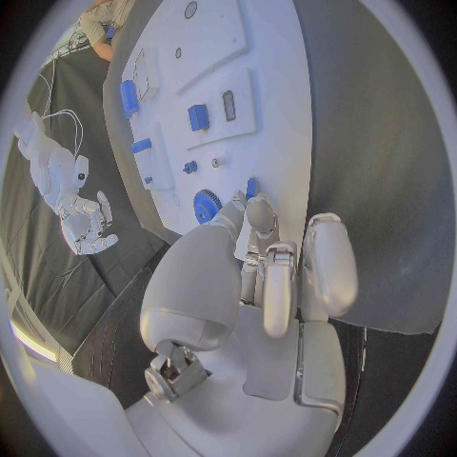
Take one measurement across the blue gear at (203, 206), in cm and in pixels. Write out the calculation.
Physical size ≈ 4.5 cm
Opposite edges: (195, 215), (215, 195)
Size in the image = √((215 − 195)² + (215 − 195)²) = 28 px
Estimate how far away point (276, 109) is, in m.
0.092
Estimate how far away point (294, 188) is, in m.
0.121
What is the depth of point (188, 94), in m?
0.127
